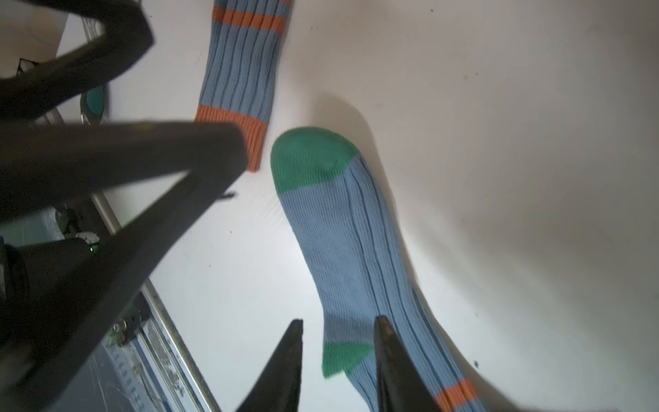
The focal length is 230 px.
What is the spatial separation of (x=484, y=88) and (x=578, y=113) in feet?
0.143

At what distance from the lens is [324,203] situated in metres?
0.164

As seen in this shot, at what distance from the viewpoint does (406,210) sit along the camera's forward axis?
14.6 cm

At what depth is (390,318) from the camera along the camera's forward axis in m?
0.155

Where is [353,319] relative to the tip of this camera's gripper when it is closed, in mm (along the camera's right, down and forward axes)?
(15, 27, 71)

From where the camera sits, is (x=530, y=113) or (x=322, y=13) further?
(x=322, y=13)

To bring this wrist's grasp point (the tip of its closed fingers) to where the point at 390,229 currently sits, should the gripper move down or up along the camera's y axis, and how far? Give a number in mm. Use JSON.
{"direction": "up", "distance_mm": 35}

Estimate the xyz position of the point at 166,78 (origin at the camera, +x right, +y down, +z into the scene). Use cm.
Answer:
(-15.0, -10.7, 21.0)

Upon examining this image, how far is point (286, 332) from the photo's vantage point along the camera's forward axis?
8.5cm

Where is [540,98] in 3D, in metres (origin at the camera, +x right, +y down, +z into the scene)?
(0.106, -0.050, 0.117)

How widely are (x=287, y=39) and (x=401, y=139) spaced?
106mm

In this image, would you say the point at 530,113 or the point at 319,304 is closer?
the point at 530,113

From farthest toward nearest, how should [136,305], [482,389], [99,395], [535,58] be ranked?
[99,395]
[136,305]
[482,389]
[535,58]

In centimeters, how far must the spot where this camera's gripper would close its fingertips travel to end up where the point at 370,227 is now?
7.4

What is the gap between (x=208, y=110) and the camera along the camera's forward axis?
0.631 feet

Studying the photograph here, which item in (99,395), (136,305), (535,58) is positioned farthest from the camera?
(99,395)

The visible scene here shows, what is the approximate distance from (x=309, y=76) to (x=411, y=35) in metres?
0.068

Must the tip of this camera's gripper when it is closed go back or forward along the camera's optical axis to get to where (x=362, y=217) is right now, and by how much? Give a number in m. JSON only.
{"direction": "forward", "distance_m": 0.060}

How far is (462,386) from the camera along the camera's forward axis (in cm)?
14.2

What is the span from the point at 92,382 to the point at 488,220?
1.561 feet

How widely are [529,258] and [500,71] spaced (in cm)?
9.5

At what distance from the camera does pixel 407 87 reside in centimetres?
13.9

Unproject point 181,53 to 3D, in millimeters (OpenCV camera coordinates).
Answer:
(-131, -122, 201)

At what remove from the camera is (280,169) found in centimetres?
17.3

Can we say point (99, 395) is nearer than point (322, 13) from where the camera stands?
No

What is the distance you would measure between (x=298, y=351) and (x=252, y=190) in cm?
13.2

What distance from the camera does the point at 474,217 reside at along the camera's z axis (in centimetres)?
13.3
